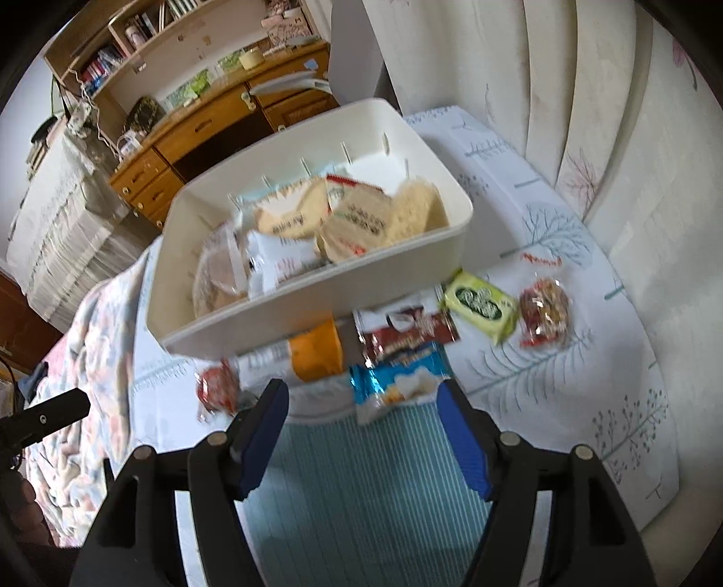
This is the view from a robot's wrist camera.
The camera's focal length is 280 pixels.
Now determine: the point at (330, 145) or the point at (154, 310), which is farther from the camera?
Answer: The point at (330, 145).
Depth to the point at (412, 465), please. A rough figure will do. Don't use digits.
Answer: Eight inches.
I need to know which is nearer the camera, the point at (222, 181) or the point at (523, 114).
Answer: The point at (523, 114).
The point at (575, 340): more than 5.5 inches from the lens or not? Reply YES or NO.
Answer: YES.
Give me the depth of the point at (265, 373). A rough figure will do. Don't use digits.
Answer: Ten inches.
